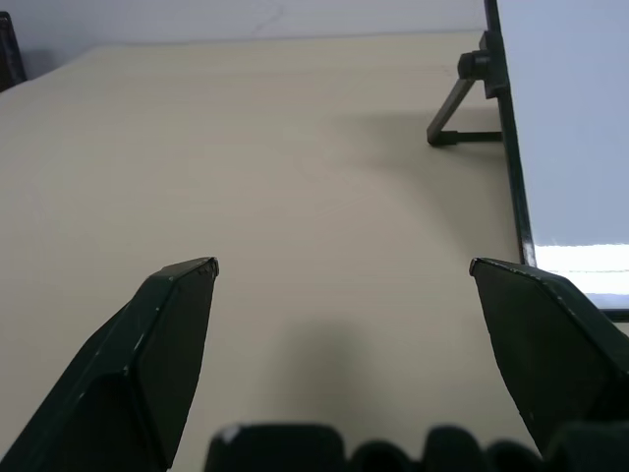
Question: What distance separates the surface at <554, 296> from the camera (mm)? Answer in a sentence.
Answer: The range from the camera to the surface at <554, 296> is 71 millimetres.

Question: Quick sanity check: the surface at <517, 72> more than 100 millimetres out from the camera? (Y/N)
Answer: Y.

Question: Which is closer: the surface at <429, 146>, the surface at <162, 330>? Answer in a sentence.
Answer: Of the surface at <429, 146> and the surface at <162, 330>, the one in front from the camera's view is the surface at <162, 330>.

Question: From this vantage point, how far off is the surface at <569, 325> (mm)? Answer in a sentence.
Answer: The distance from the camera to the surface at <569, 325> comes out to 66 millimetres.

Question: distance between the surface at <250, 431> and the surface at <569, 325> (mm)? Answer in a sentence.
Answer: From the surface at <250, 431> to the surface at <569, 325> it is 56 millimetres.

Question: How far into the scene is the surface at <85, 380>, counting from the camera (mm)? Answer in a sentence.
Answer: The distance between the lens and the surface at <85, 380> is 57 millimetres.

Question: Depth of the surface at <250, 431> from the viewer (mm)? Answer in a sentence.
Answer: The distance between the lens and the surface at <250, 431> is 54 millimetres.

